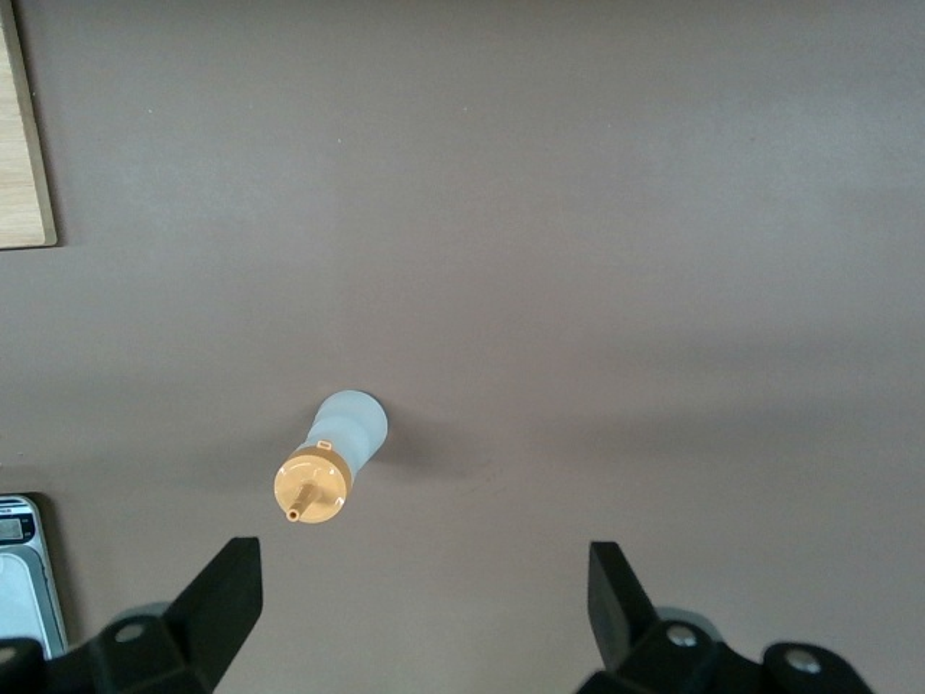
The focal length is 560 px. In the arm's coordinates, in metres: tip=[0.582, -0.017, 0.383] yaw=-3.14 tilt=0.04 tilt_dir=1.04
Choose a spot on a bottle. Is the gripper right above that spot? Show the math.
Bottle: at (328, 460)
Where the gripper would land: (459, 350)
Offset right in the image ≈ -0.091 m
Offset up in the image ≈ -0.055 m
Image right, in the arm's axes = (cos(yaw), sin(yaw)) = (cos(-3.14), sin(-3.14)) = (-1.000, -0.002)
Image up, in the arm's axes = (-sin(yaw), cos(yaw)) = (0.002, -1.000)
Move = offset right · image right + offset up · image up = -0.091 · (-1.000, -0.002) + (-0.055) · (0.002, -1.000) = (0.091, 0.055) m
Target = tip + move = (0.582, -0.017) + (0.091, 0.055) = (0.673, 0.038) m
Length of the move = √(0.091² + 0.055²) = 0.106 m
Lined up (within 0.02 m)? 0.106 ≥ 0.02, so no
